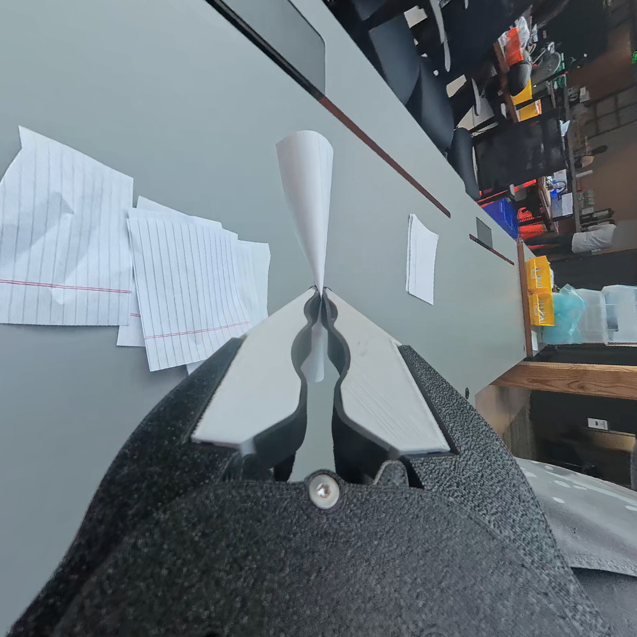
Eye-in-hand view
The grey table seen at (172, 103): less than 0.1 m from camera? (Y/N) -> N
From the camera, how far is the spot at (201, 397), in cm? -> Around 7.5 cm.
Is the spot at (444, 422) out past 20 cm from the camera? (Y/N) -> N
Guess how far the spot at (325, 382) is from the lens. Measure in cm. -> Looks like 38.1 cm.
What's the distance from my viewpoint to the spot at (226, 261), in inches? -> The spot at (226, 261) sits about 11.1 in away.
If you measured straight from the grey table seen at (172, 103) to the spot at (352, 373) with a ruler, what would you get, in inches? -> About 12.5 in.
